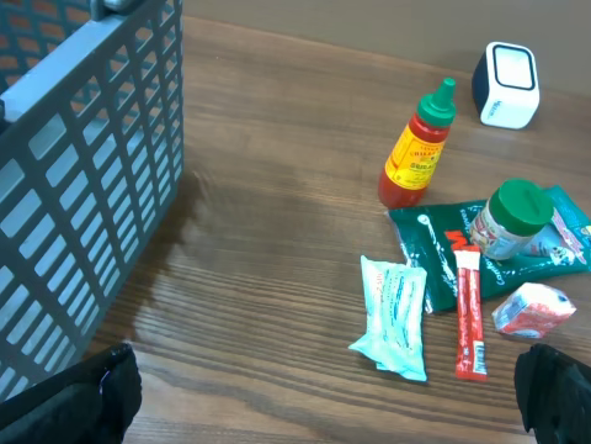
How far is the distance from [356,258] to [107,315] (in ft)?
0.877

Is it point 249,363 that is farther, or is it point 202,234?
point 202,234

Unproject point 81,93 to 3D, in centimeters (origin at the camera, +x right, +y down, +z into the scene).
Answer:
(-13.2, -8.0, 26.0)

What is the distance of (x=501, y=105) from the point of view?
61.5 centimetres

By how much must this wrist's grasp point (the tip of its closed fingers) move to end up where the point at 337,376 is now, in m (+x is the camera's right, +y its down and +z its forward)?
(0.034, 0.118, 0.296)

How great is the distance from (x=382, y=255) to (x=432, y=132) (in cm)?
15.5

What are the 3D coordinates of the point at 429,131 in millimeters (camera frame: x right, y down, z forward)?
(144, -98, 418)

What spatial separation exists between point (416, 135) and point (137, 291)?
33.8 centimetres

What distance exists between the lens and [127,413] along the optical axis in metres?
0.094

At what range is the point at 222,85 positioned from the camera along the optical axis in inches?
24.88

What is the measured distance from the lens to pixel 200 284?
0.435 metres

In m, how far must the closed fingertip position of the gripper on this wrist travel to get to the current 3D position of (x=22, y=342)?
0.247

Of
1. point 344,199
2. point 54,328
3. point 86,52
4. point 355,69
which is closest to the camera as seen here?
point 86,52

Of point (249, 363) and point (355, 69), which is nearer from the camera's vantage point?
point (249, 363)

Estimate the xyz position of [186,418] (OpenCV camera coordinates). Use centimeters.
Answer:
(-9.5, 17.3, 36.1)

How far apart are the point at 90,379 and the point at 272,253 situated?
0.384 meters

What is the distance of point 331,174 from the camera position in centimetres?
54.5

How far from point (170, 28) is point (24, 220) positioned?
182 mm

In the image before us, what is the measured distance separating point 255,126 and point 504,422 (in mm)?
477

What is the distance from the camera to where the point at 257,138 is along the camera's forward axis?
22.53 inches

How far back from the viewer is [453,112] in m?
0.407

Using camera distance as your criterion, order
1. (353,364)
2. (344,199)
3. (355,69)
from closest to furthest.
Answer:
(353,364) → (344,199) → (355,69)

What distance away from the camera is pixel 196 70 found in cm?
64.7

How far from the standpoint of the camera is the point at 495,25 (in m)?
0.662

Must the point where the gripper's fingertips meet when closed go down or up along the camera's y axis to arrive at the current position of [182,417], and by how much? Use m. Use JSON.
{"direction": "down", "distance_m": 0.138}

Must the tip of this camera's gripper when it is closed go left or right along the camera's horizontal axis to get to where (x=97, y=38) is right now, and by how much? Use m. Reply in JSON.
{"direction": "left", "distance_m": 0.111}

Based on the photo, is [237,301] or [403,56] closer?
[237,301]
